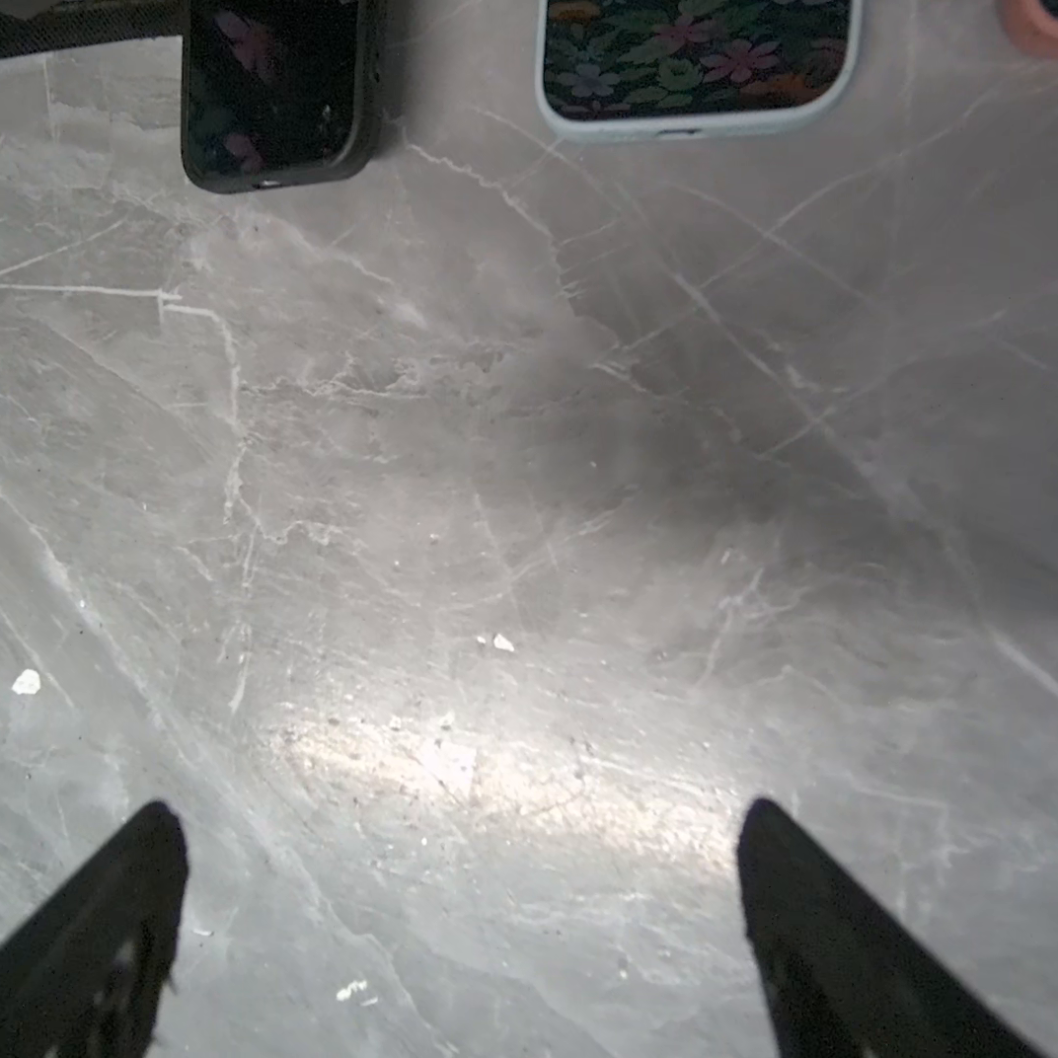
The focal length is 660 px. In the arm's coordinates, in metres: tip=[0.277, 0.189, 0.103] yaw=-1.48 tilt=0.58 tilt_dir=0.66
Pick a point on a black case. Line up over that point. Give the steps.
Black case: pixel (373, 57)
Where the gripper would land: (556, 658)
Error right in the image ≈ -0.045 m
Error up in the image ≈ 0.153 m
Image right, in the arm's axes = (cos(yaw), sin(yaw)) = (cos(-1.48), sin(-1.48)) = (0.091, -0.996)
Image up, in the arm's axes = (-sin(yaw), cos(yaw)) = (0.996, 0.091)
Move = error right * image right + error up * image up = -0.045 * (0.091, -0.996) + 0.153 * (0.996, 0.091) = (0.148, 0.059) m
Goal = tip + move = (0.277, 0.189) + (0.148, 0.059) = (0.425, 0.248) m
Length of the move = sqrt(0.148^2 + 0.059^2) = 0.159 m
Lined up already (within 0.02 m)? 0.159 >= 0.02, so no
